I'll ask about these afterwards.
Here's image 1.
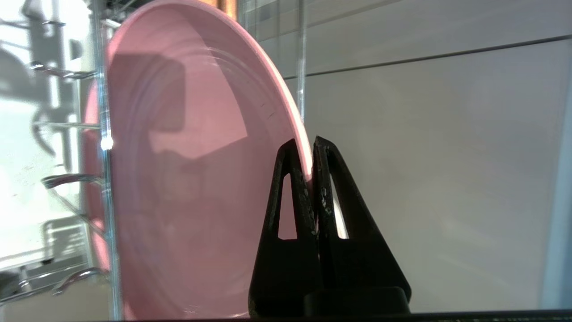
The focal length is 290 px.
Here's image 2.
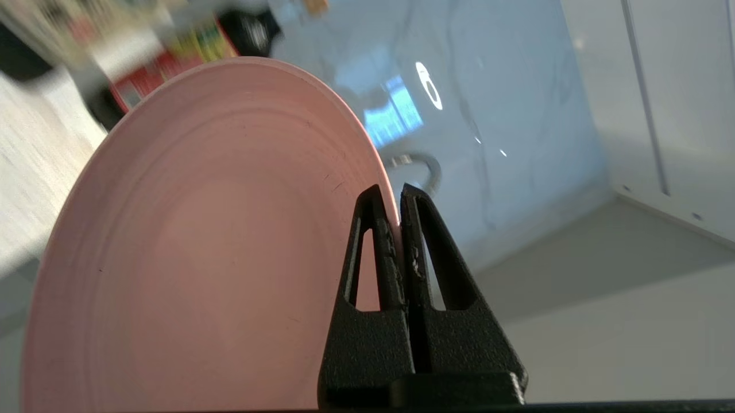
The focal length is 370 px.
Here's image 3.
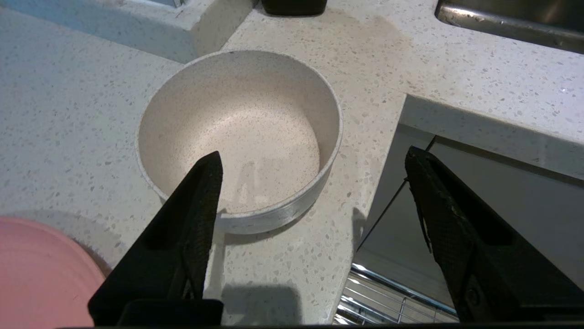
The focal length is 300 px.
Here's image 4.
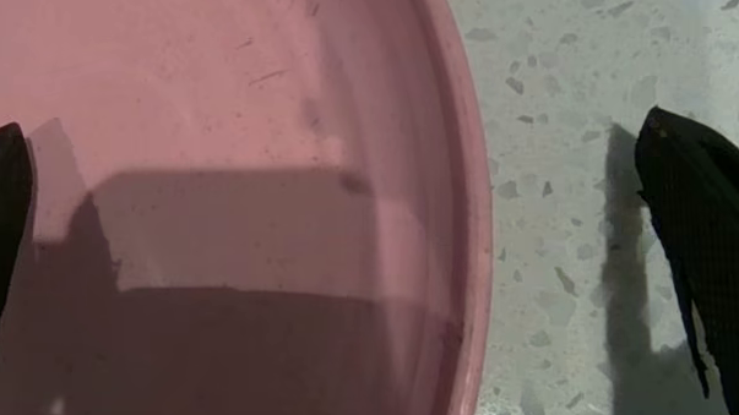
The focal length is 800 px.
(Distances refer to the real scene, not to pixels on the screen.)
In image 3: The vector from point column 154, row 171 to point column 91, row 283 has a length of 2.9 inches.
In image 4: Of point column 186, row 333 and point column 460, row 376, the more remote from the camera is point column 186, row 333.
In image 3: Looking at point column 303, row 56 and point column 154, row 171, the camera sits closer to point column 154, row 171.
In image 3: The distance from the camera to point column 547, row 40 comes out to 10.9 inches.
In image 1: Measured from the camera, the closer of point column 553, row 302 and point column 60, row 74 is point column 553, row 302.
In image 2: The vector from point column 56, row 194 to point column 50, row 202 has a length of 0.5 inches.
